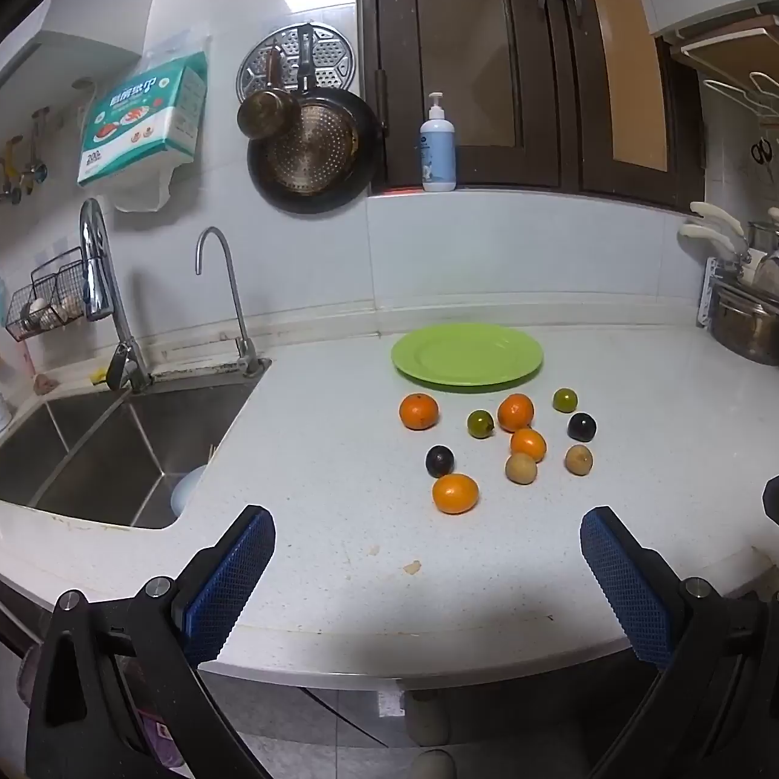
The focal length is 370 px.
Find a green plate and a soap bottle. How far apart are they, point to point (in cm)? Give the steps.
Green plate: pixel (467, 354), depth: about 55.3 cm
Soap bottle: pixel (438, 147), depth: about 51.5 cm
Gap in the image plane: about 35.6 cm
Depth gap = 55.3 - 51.5 = 3.8 cm
Straight-line distance = sqrt(gap in the image plane^2 + depth gap^2) = sqrt(35.6^2 + 3.8^2) = 35.8 cm
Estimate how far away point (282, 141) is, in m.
0.447
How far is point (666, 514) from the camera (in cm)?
26.8
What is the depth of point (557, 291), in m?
0.656
